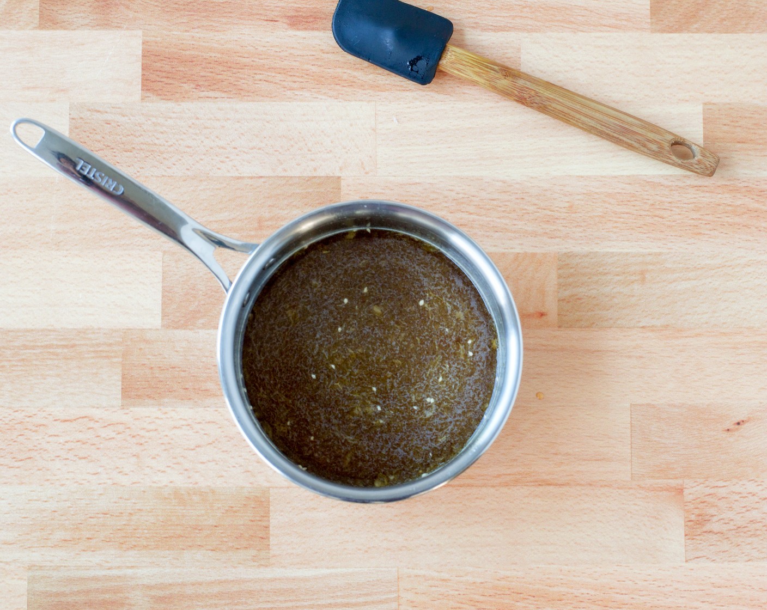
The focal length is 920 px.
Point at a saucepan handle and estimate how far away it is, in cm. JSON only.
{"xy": [128, 195], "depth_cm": 50.3}
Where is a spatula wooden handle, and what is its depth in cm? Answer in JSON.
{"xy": [580, 111], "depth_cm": 58.4}
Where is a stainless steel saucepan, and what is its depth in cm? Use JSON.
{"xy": [272, 261], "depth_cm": 53.3}
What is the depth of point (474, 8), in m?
0.604
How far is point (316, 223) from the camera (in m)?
0.531
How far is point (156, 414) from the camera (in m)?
0.585
